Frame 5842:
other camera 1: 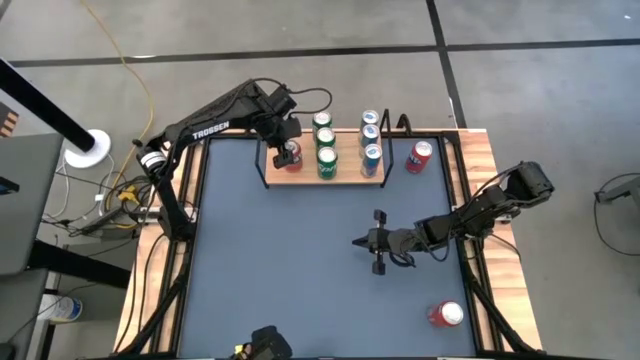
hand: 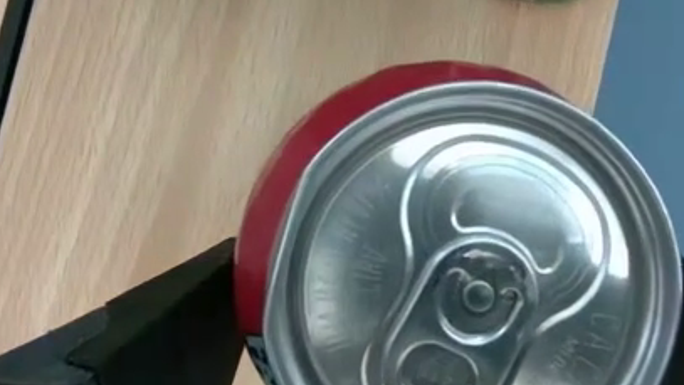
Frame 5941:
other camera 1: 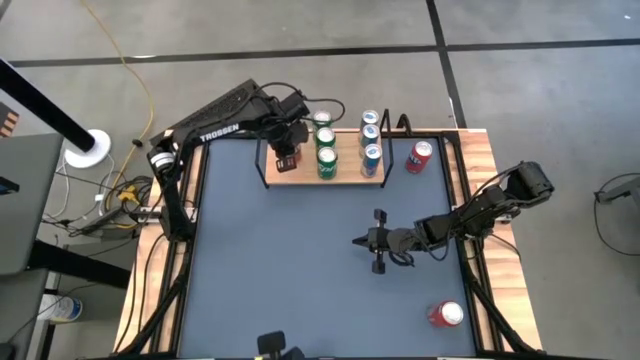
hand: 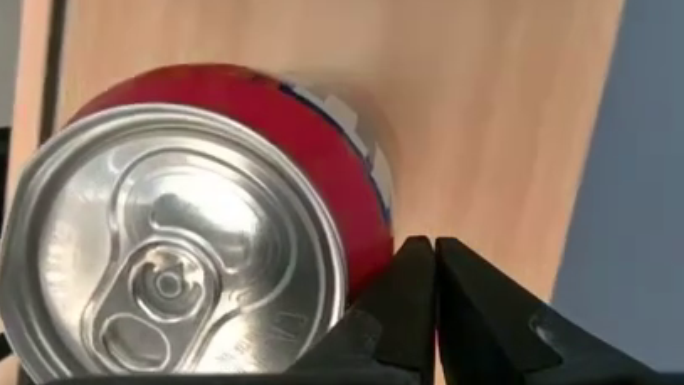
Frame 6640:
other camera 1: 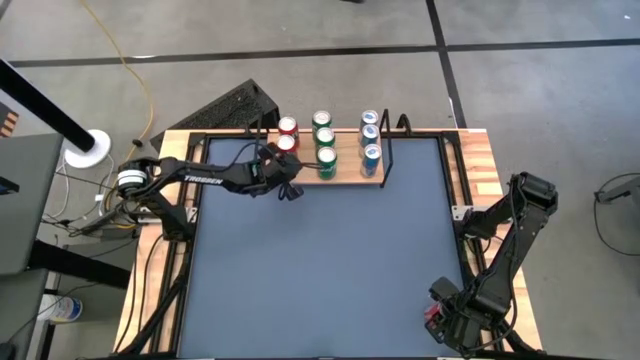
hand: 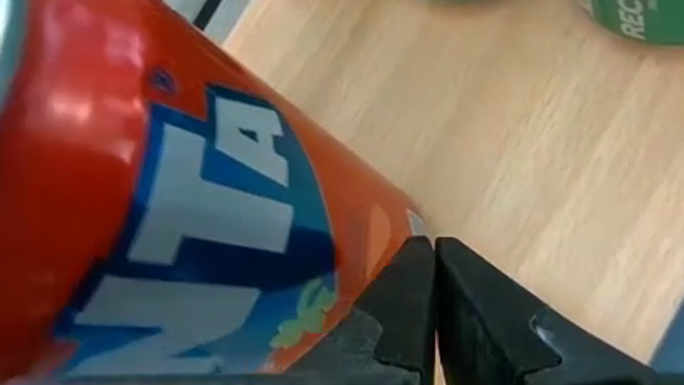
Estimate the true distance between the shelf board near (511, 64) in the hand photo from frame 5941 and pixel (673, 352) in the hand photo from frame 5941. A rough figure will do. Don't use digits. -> fifteen centimetres
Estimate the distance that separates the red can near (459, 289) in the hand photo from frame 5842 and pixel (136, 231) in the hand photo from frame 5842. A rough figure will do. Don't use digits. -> thirteen centimetres
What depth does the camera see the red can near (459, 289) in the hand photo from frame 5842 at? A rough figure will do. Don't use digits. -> seven centimetres
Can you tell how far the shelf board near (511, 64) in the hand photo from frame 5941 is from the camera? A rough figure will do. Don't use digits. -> eighteen centimetres
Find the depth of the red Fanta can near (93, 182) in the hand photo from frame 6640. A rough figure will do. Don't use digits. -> seven centimetres
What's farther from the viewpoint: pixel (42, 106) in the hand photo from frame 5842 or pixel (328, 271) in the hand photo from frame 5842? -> pixel (42, 106) in the hand photo from frame 5842
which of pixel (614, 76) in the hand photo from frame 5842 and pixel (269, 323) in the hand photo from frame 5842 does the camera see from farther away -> pixel (614, 76) in the hand photo from frame 5842
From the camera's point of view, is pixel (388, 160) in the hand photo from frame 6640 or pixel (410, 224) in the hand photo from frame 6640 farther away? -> pixel (388, 160) in the hand photo from frame 6640
